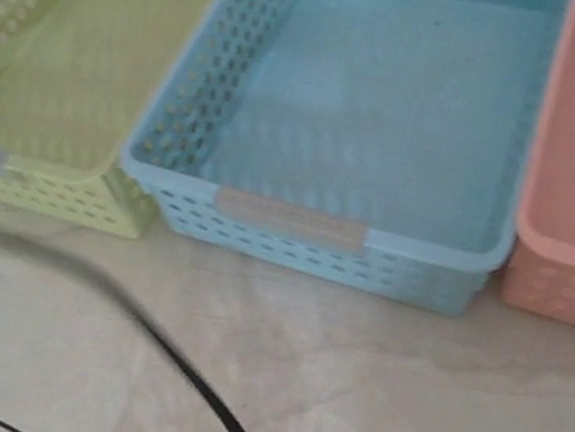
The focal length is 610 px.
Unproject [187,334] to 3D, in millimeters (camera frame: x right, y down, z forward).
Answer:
(-61, 72, 365)

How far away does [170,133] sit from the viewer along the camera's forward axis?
37.7 cm

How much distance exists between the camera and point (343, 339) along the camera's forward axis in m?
0.35

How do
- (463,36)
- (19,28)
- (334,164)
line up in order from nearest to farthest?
1. (334,164)
2. (463,36)
3. (19,28)

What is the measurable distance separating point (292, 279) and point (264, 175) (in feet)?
0.27

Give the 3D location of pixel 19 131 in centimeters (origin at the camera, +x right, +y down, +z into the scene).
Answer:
(-20.7, -6.5, 46.8)

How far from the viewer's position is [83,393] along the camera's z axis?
0.35 m

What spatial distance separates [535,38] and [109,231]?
335mm

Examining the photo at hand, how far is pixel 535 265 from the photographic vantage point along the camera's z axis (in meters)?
0.30

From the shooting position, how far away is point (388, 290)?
13.91 inches

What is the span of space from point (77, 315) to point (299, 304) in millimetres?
142

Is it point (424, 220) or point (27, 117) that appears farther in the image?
point (27, 117)

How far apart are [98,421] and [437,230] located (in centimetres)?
23.3

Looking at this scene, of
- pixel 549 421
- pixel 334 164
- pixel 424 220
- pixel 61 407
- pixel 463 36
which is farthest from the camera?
pixel 463 36

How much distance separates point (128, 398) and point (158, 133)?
6.16 inches

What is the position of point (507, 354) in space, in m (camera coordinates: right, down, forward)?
(0.122, 0.077, 0.341)

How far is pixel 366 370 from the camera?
34.3 centimetres

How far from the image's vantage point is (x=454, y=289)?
0.32 meters

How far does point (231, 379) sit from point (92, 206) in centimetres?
13.8

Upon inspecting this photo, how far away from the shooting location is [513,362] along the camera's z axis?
13.29 inches

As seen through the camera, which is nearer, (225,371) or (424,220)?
(225,371)

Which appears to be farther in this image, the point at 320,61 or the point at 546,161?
the point at 320,61

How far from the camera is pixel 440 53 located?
0.47 metres
